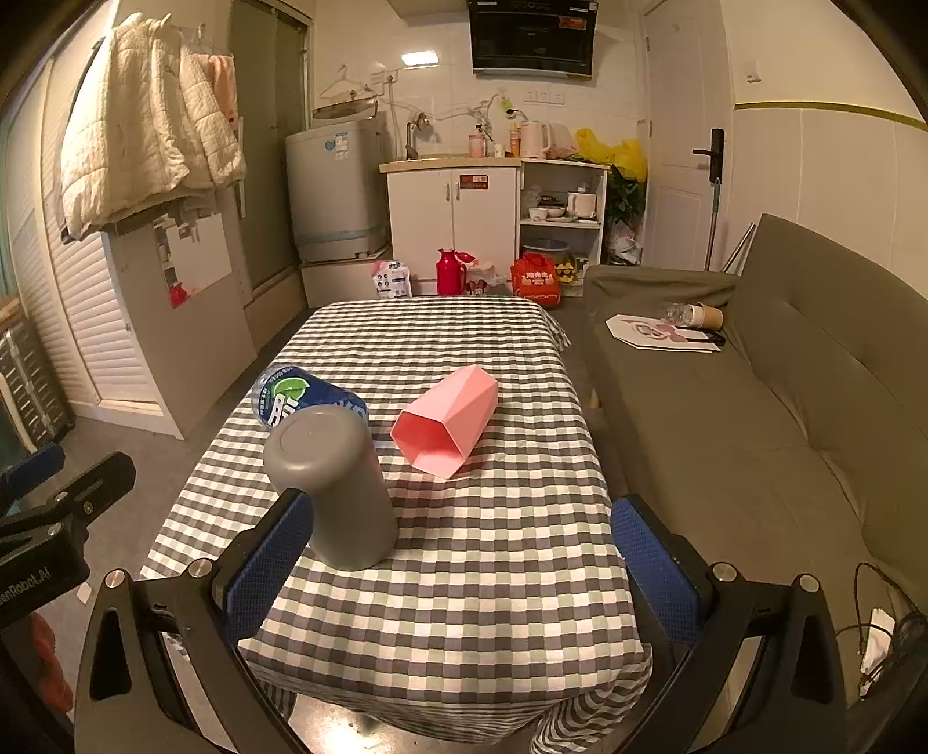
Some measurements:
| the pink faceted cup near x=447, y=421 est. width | 5.9 centimetres |
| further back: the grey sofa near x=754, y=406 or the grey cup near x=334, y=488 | the grey sofa |
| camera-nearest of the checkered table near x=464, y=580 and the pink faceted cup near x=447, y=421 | the checkered table |
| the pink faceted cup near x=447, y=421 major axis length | 10.8 centimetres |
